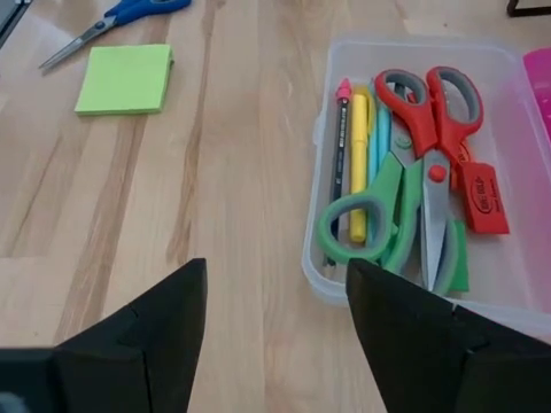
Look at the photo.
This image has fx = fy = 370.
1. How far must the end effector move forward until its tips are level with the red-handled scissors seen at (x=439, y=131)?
156mm
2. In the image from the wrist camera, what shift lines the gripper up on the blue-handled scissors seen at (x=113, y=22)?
left: 148mm; up: 103mm
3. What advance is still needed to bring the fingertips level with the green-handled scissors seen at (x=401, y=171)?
131mm
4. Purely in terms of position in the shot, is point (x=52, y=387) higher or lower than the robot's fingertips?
lower
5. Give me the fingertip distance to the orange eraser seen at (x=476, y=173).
187mm
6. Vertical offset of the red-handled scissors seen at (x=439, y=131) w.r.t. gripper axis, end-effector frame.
up: 16mm
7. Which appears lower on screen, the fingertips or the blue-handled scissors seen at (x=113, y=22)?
the fingertips
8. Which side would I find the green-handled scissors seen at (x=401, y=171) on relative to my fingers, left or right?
right
